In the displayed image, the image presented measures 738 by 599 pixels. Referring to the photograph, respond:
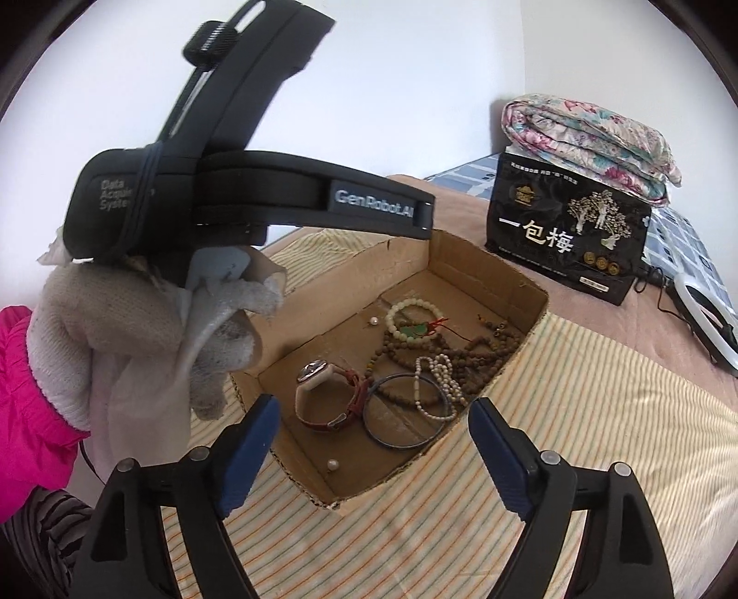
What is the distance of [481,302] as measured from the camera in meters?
0.303

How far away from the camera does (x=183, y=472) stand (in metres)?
0.060

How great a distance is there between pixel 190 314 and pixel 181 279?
0.045 ft

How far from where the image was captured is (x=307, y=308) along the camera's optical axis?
0.886 feet

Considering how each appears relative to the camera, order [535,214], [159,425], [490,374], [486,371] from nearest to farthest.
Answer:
[159,425] < [490,374] < [486,371] < [535,214]

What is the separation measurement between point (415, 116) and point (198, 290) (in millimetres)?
701

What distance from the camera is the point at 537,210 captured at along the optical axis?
12.55 inches

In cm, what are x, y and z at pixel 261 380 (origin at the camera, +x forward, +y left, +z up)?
(25.8, 10.6, -5.9)

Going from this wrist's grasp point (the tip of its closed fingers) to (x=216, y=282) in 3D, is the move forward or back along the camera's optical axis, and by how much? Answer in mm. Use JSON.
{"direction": "back", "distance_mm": 32}

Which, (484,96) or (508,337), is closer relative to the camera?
(508,337)

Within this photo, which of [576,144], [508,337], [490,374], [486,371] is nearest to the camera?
[490,374]

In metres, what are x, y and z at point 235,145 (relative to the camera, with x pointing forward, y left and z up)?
(0.063, 0.039, 0.050)

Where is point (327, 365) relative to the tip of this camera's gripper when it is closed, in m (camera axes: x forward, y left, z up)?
(0.105, 0.038, -0.001)

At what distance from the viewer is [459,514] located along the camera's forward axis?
0.542ft

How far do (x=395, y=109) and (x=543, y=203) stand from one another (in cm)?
41.2

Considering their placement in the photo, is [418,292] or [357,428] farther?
[418,292]

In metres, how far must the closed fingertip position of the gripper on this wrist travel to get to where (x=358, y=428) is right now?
0.105

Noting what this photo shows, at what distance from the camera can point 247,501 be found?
18.4 cm

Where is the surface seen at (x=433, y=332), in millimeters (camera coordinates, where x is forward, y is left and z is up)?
(267, -60, -12)

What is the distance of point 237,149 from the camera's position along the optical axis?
0.065 meters

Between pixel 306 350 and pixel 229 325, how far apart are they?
0.580 feet

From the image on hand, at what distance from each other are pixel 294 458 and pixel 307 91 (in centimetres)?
51.9

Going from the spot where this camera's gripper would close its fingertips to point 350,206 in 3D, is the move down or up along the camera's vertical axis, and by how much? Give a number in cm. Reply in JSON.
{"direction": "up", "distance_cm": 7.1}

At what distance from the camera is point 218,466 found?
0.067 meters

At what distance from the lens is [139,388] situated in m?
0.078

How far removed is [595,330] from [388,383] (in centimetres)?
26.5

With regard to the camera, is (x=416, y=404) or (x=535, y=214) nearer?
(x=416, y=404)
